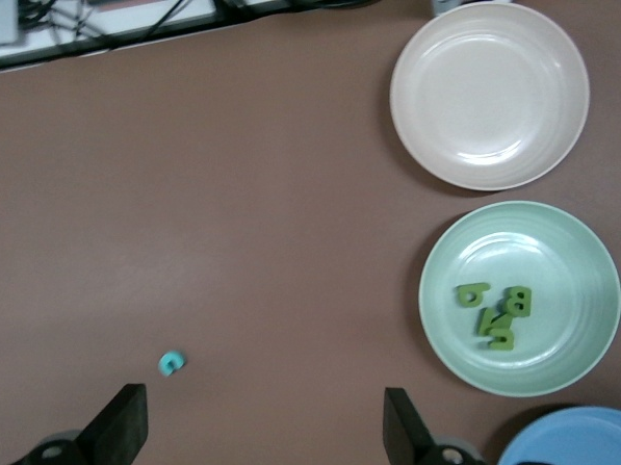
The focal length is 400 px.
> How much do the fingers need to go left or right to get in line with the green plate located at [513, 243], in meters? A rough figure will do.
0.25 m right
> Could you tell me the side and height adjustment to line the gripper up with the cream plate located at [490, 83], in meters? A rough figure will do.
0.23 m right, then 0.22 m up
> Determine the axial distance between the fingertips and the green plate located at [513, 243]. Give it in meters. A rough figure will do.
approximately 0.27 m
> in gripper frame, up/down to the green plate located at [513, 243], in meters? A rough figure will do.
0.05 m up
